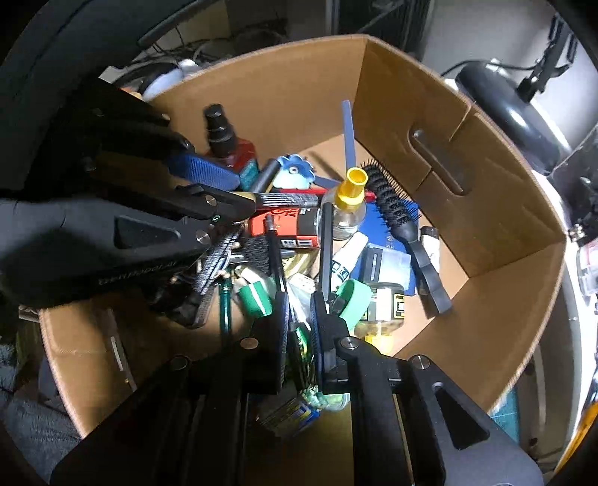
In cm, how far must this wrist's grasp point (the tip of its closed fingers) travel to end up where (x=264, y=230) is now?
8.0

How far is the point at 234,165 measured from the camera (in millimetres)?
164

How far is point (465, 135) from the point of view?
149 millimetres

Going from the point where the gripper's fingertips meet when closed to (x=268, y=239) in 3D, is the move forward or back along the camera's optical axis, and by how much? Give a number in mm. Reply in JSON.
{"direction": "forward", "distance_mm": 54}

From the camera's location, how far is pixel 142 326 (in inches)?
6.92

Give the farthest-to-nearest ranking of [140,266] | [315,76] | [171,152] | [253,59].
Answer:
1. [315,76]
2. [253,59]
3. [171,152]
4. [140,266]

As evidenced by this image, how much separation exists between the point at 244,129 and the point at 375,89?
0.503ft

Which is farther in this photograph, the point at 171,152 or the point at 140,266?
the point at 171,152

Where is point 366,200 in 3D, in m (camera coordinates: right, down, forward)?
(0.080, -0.046, 0.252)

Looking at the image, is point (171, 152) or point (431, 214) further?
point (431, 214)

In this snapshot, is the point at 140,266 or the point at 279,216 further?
the point at 279,216

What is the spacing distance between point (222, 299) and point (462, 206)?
261mm

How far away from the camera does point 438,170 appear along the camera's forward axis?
203mm

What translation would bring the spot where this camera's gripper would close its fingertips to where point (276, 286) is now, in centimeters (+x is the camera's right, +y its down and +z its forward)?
(-1.7, -0.2, 4.4)

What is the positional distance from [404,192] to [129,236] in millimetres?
289

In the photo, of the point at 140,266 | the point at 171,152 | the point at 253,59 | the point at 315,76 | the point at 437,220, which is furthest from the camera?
the point at 437,220

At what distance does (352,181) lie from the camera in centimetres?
17.2

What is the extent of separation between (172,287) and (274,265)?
0.088 meters

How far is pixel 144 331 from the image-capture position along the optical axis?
0.572 feet

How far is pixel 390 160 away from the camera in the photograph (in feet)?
0.853

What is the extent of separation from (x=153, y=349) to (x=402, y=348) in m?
0.249

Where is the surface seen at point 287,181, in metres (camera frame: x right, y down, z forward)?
(-0.010, -0.066, 0.249)

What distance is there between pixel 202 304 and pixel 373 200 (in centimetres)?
21.3

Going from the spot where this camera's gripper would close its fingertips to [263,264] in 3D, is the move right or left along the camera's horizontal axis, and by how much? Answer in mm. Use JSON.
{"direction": "left", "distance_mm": 29}

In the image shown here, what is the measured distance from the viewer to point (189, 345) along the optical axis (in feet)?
0.654

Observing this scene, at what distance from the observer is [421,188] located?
0.783 feet

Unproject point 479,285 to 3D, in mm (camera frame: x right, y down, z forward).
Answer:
(195, 48, 186)
